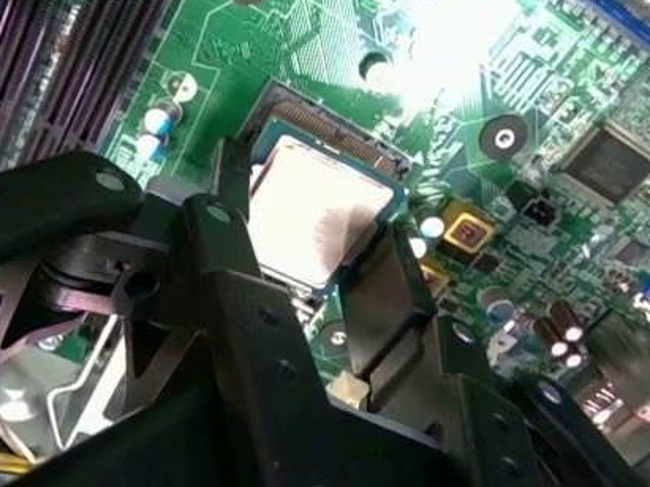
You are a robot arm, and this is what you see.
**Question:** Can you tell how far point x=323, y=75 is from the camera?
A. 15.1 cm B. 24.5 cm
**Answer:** A. 15.1 cm

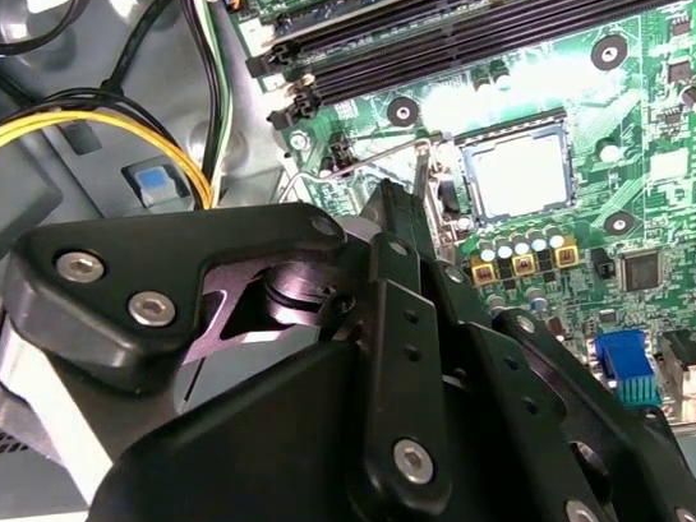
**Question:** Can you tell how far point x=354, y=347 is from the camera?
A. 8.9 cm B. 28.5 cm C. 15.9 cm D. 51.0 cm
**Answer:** A. 8.9 cm

